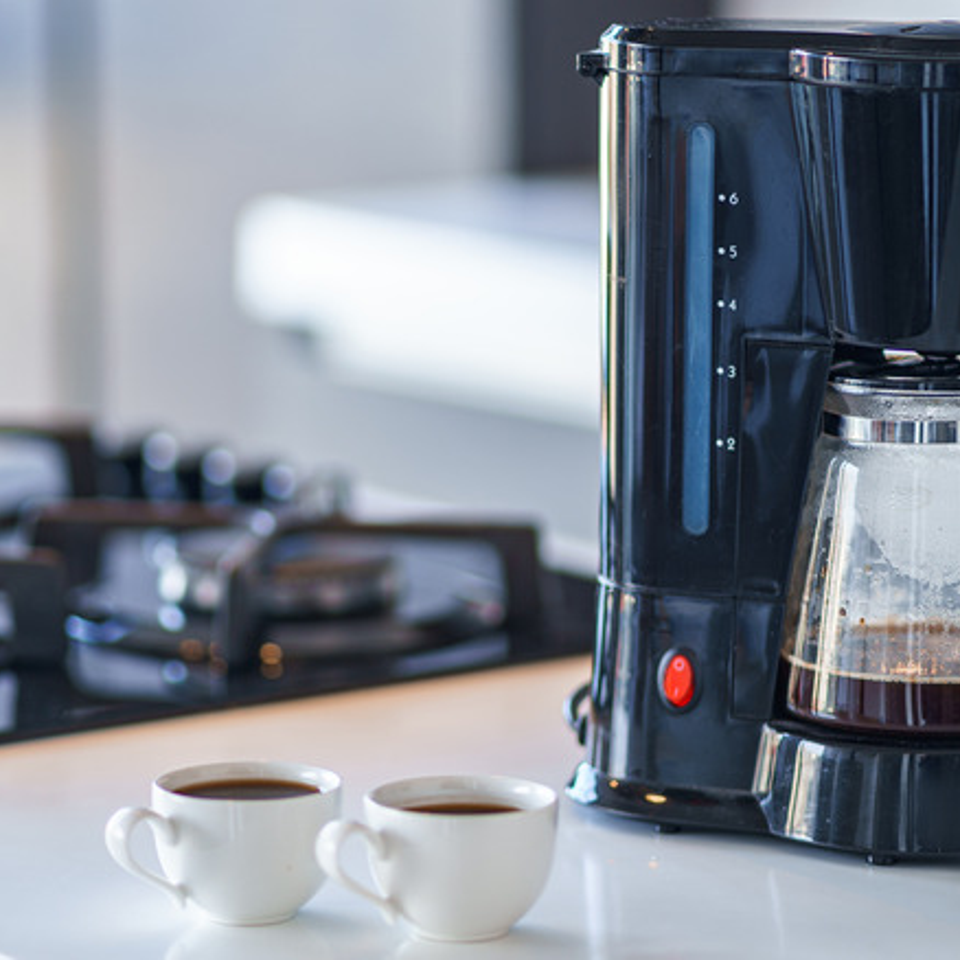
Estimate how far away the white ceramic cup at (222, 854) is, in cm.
161.9
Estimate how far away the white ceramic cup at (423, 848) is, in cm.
160.0
